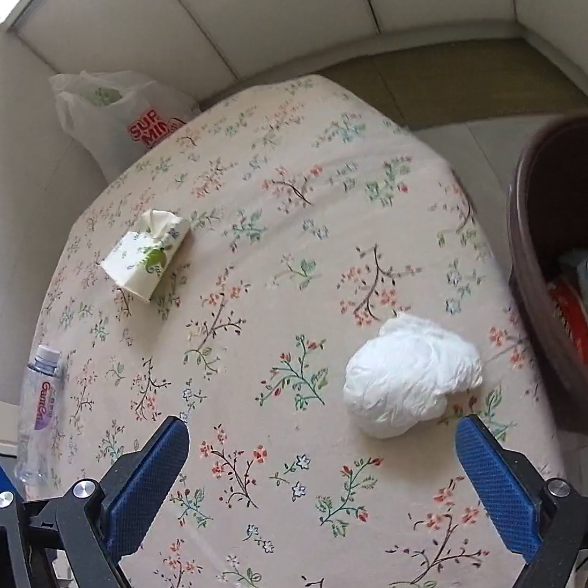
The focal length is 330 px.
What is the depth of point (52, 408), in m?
0.285
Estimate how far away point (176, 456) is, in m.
0.095
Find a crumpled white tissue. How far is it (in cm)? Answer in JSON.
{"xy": [409, 374], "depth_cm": 15.1}
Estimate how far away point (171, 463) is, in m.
0.091
